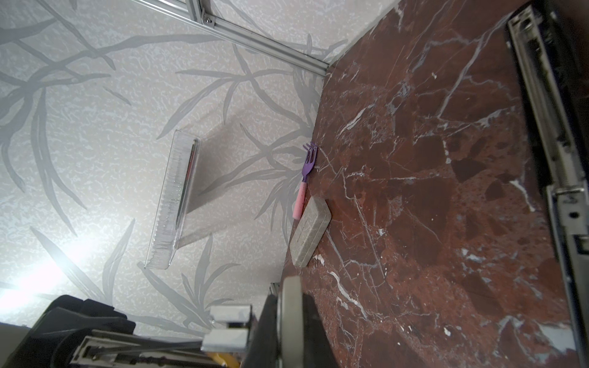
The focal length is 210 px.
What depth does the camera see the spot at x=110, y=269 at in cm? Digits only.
64
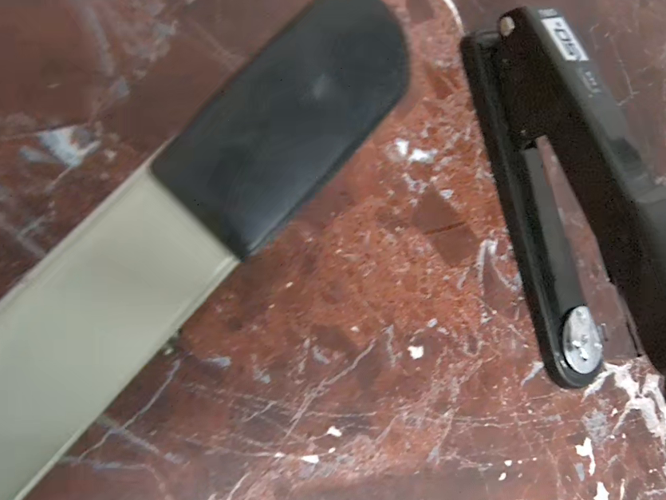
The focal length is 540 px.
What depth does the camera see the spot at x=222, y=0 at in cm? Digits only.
19
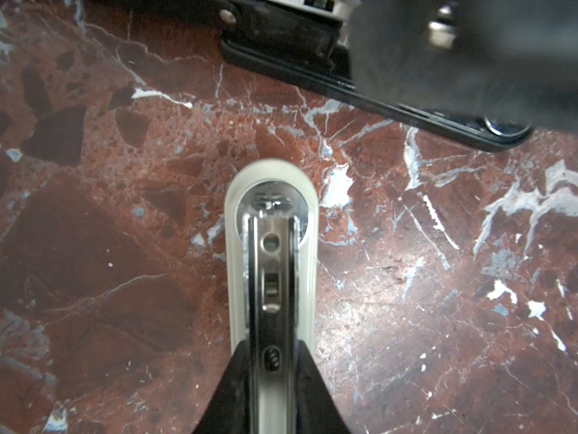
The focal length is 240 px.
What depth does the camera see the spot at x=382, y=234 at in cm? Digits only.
13
